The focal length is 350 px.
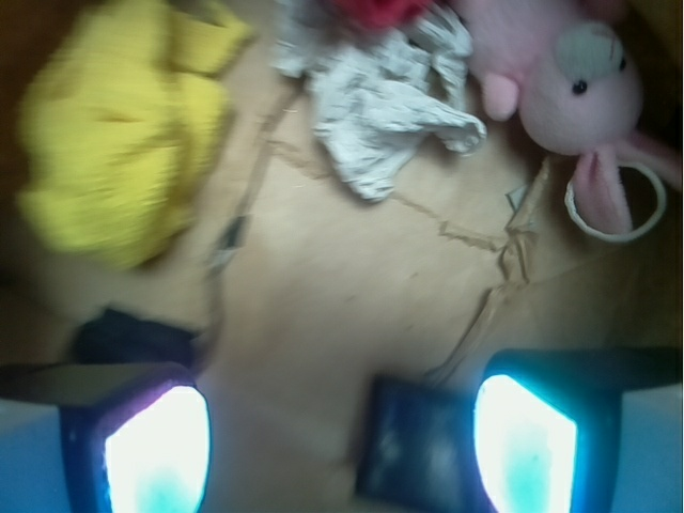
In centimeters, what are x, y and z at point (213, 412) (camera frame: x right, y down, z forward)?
(-4.7, 6.3, 14.6)

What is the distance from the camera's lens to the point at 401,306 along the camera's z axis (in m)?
0.14

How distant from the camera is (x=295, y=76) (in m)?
0.12

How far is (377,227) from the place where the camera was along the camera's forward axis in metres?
0.14

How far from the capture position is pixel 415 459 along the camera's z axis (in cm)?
11.8

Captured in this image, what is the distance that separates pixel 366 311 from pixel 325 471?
7.2 centimetres

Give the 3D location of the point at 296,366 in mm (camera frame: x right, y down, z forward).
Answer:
(-12, 43, 145)

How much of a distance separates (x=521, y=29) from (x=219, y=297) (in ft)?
0.47

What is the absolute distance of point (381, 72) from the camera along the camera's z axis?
0.359ft

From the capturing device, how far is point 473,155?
13.9 centimetres

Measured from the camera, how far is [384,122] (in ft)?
0.37

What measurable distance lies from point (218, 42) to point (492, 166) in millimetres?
118

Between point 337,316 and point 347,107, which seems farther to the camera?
point 337,316

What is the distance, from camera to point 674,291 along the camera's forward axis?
0.421 ft

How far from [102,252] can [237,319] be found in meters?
0.06

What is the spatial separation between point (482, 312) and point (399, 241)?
1.77 inches

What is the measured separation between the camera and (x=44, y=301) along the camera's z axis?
14.2 cm

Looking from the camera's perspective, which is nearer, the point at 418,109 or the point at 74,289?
the point at 418,109

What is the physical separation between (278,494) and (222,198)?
128 millimetres

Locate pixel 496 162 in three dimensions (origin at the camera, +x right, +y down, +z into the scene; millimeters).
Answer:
(69, -40, 139)

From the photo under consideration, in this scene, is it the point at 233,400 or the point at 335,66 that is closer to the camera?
the point at 335,66
